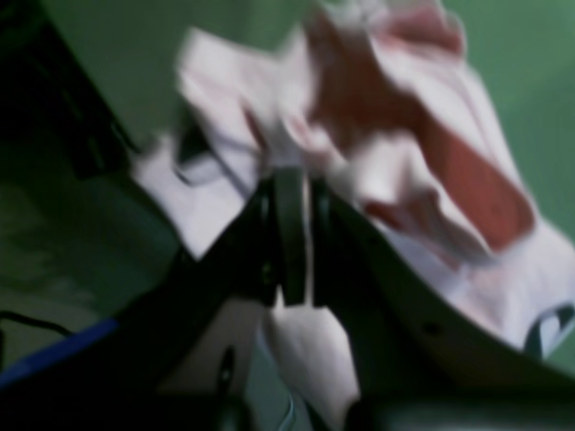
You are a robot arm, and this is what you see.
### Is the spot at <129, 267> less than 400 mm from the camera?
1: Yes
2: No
2

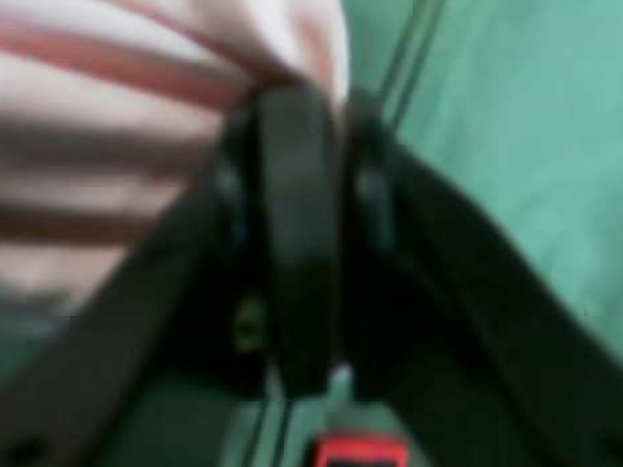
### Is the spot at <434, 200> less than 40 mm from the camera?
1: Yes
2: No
2

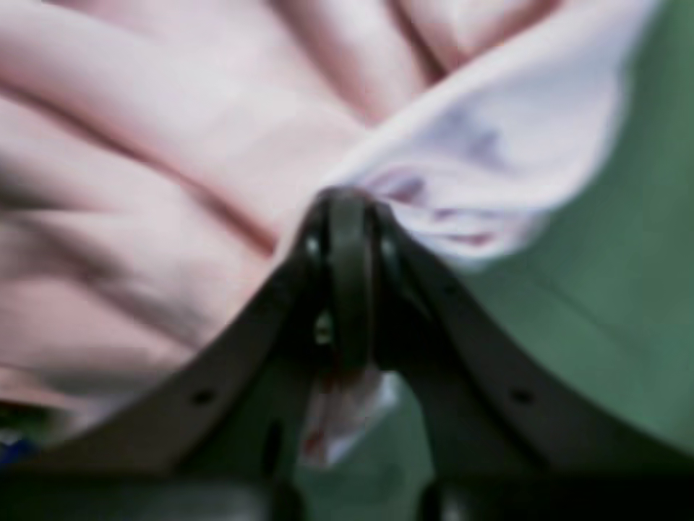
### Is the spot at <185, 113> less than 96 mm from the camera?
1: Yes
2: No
2

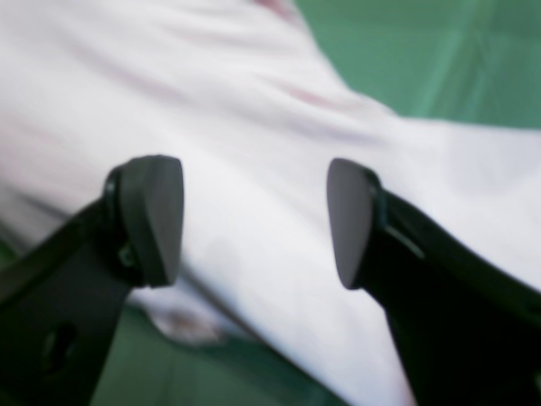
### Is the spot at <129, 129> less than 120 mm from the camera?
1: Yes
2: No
2

